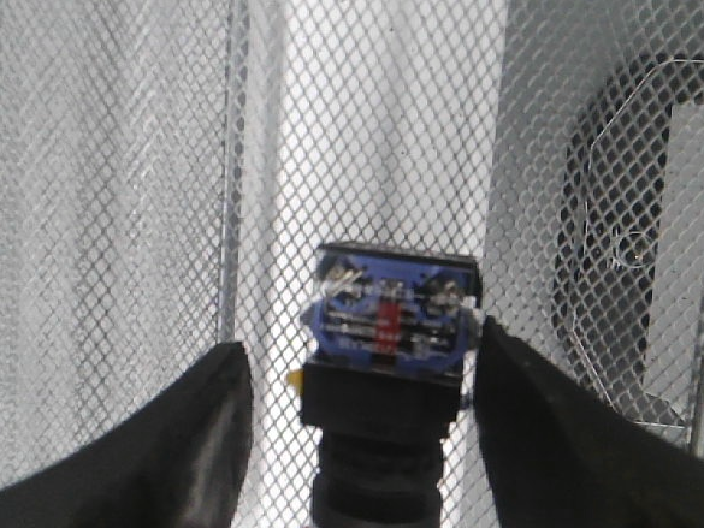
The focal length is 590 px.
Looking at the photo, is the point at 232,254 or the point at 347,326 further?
the point at 232,254

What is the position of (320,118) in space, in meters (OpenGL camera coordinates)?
(-0.013, 0.058, -0.235)

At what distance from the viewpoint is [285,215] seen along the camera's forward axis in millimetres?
242

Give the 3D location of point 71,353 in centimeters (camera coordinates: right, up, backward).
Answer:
(-11.8, -3.7, -25.4)

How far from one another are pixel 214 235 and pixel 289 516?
130 millimetres

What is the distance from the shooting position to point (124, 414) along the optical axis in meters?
0.257

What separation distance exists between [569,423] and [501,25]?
0.604 ft

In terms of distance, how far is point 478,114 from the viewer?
230 millimetres

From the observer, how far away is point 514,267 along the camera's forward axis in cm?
24.7

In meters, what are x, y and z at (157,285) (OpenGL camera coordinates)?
(-0.080, -0.009, -0.246)

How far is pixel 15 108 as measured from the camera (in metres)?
0.238

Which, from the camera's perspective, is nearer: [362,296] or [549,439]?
[549,439]

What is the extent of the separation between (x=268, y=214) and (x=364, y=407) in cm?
13.0

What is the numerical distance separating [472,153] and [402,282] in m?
0.121

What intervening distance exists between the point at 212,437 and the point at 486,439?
5.2cm

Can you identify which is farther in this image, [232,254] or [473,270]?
[232,254]

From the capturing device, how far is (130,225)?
242 mm

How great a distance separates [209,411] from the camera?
0.093 metres

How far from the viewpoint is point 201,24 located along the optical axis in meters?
0.232

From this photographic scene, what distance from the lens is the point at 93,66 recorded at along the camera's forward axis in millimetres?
234

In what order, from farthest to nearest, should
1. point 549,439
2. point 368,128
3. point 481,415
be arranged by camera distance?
point 368,128 > point 481,415 > point 549,439

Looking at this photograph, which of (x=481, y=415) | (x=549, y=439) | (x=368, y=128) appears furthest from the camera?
(x=368, y=128)

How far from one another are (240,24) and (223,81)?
0.075 feet
